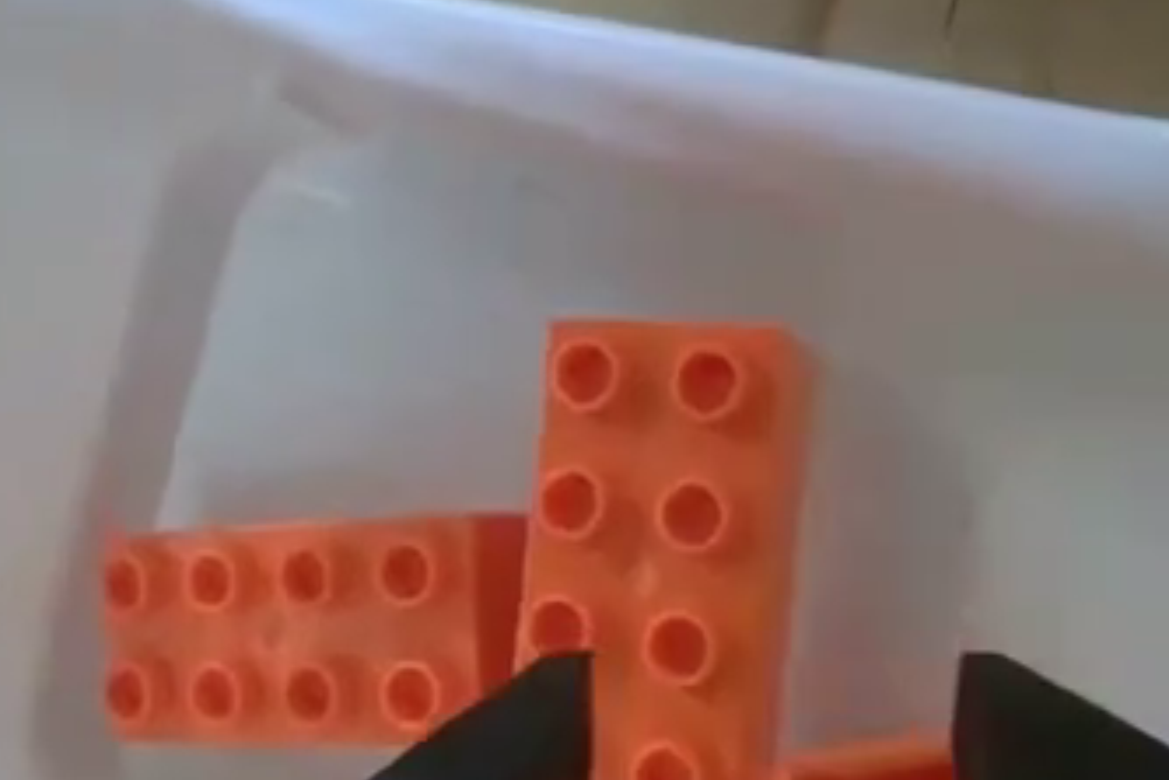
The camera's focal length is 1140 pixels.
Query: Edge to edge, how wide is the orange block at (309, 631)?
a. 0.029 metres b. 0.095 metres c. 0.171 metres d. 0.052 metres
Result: a
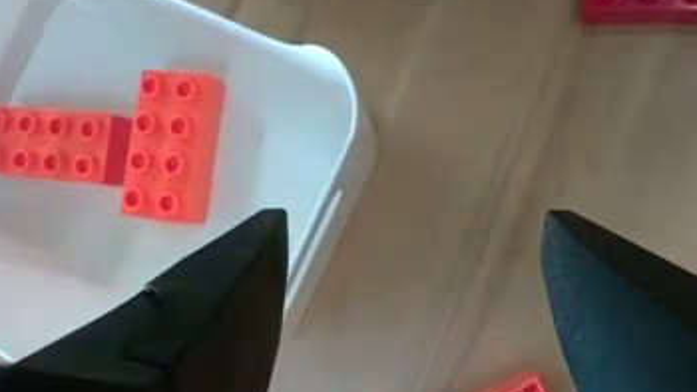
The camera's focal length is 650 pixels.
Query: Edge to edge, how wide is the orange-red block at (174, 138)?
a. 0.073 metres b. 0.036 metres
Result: b
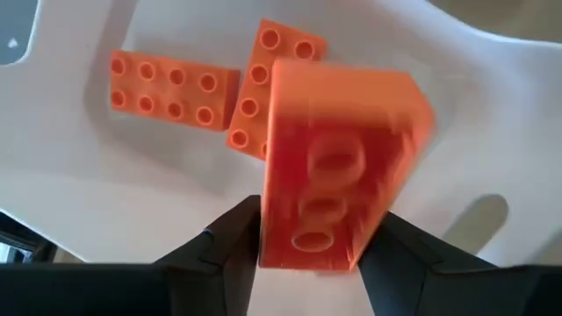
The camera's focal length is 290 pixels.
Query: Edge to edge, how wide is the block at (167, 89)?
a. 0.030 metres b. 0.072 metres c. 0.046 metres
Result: a
